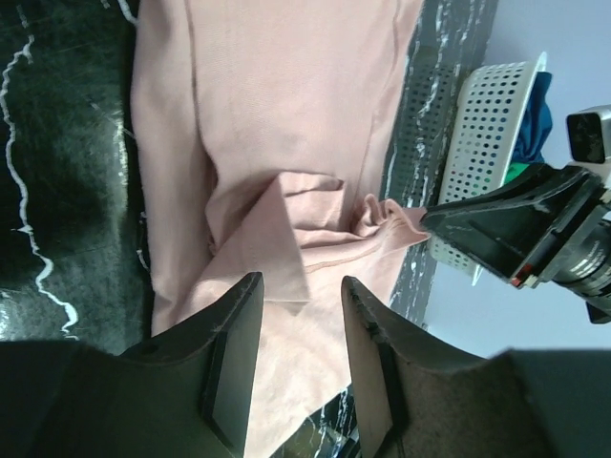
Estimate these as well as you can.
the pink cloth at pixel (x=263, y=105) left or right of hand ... left
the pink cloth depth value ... 0.182 m
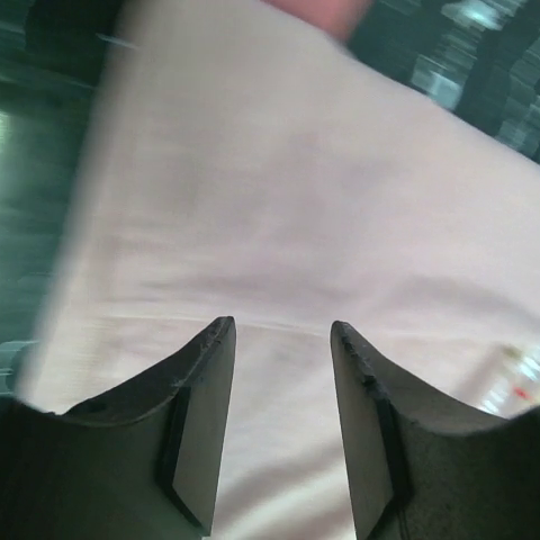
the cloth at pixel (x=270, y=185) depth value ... 0.200 m
